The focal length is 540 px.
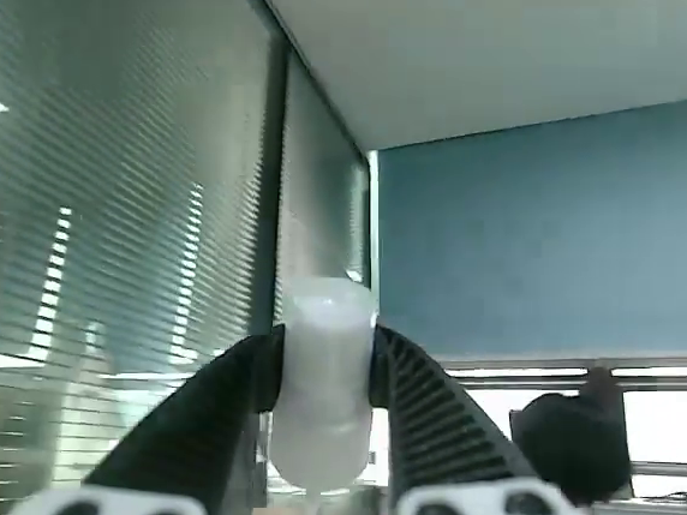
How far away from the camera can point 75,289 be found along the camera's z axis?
86.0 centimetres

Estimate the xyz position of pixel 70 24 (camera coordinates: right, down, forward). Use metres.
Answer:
(-0.450, -0.384, 0.894)

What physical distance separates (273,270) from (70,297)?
55.8cm

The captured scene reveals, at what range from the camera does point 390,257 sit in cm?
199.3

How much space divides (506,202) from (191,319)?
1231mm

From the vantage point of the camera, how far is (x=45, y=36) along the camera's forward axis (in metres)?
0.848

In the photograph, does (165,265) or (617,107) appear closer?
(165,265)

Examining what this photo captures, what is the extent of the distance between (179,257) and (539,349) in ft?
3.972

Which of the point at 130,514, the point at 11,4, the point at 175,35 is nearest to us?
the point at 130,514

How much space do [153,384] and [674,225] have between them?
5.197 ft

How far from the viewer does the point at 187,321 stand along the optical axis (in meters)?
1.074

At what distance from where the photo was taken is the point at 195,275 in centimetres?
110.2

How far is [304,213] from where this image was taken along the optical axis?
1499mm

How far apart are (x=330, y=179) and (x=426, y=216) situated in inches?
18.52

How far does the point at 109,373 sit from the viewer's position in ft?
2.967

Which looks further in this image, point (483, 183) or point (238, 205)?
point (483, 183)

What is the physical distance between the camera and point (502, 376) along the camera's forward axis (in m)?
1.771

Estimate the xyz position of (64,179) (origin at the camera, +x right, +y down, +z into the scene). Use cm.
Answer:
(-44.1, -12.3, 85.9)

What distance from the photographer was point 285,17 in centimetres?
147.8

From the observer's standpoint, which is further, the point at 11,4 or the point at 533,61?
the point at 533,61

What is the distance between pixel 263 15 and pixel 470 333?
3.849ft

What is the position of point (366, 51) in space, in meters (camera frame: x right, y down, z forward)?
(0.068, -0.601, 1.580)

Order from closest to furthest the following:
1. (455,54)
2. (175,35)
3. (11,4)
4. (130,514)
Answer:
(130,514) → (11,4) → (175,35) → (455,54)
